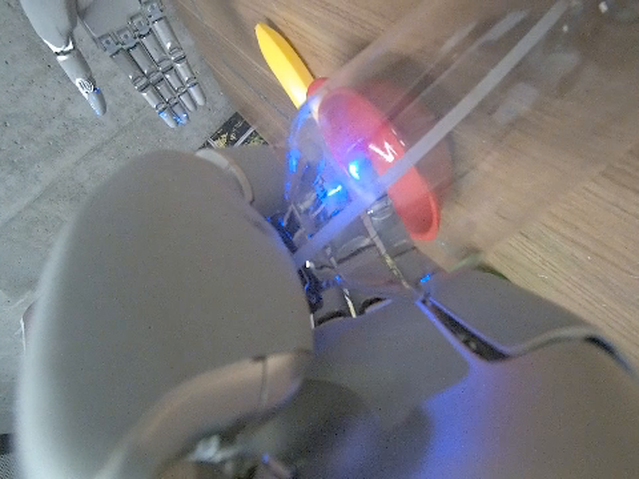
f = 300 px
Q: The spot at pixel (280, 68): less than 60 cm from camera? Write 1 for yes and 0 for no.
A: 1
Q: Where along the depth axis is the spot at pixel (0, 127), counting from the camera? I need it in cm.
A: approx. 69 cm
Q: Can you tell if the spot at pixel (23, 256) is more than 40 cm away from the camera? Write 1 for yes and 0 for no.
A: 1
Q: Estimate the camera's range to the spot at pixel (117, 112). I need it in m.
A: approx. 0.82 m
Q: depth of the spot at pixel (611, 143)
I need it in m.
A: approx. 0.14 m
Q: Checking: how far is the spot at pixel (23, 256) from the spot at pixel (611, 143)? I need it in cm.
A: approx. 125 cm
